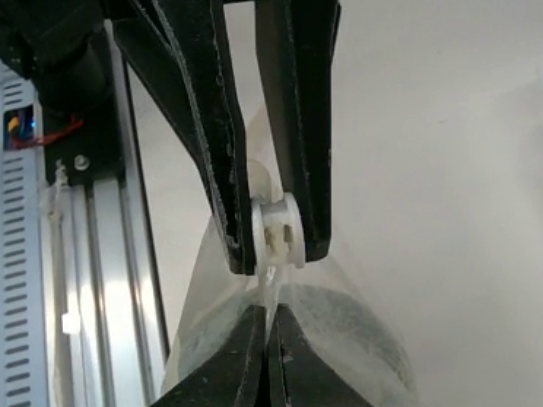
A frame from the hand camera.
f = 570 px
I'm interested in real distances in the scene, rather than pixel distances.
> Any idea how far the spot at <24, 269> is from the spot at <515, 161>? Reply in plain English.
Best guess: 42.7 cm.
> Is the spot at <367, 60> less than 100 cm away from where the picture was taken?
yes
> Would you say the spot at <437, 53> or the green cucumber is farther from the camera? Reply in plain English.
This photo doesn't show any green cucumber.
> is there a white slider here
yes
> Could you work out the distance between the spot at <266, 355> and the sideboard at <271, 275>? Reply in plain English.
No sideboard in view, so I can't say.
